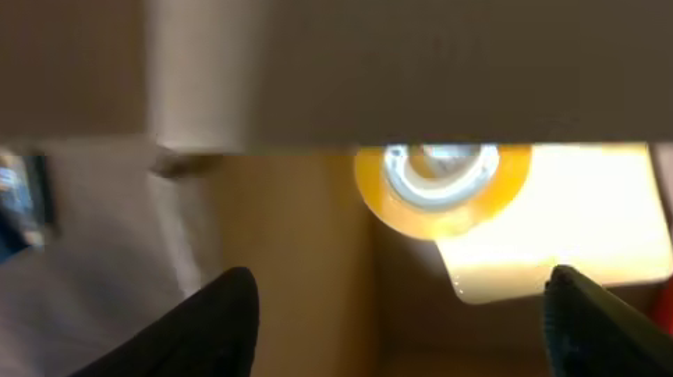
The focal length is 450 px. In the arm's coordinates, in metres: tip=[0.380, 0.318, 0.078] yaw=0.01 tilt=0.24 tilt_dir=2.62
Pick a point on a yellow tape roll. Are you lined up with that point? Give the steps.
Yellow tape roll: at (424, 223)
Going straight down, the gripper lands at: (436, 188)
Error right in the image ≈ -0.003 m
Error up in the image ≈ -0.012 m
Image right, in the arm's axes = (cos(yaw), sin(yaw)) = (cos(0.01), sin(0.01)) = (1.000, 0.010)
Image up, in the arm's axes = (-sin(yaw), cos(yaw)) = (-0.010, 1.000)
Move = error right × image right + error up × image up = -0.003 × (1.000, 0.010) + (-0.012) × (-0.010, 1.000) = (-0.003, -0.012) m
New position = tip + move = (0.380, 0.318) + (-0.003, -0.012) = (0.377, 0.306) m
Length of the move = √((-0.003)² + (-0.012)²) = 0.012 m
Lined up (within 0.02 m)? 0.012 < 0.02, so yes
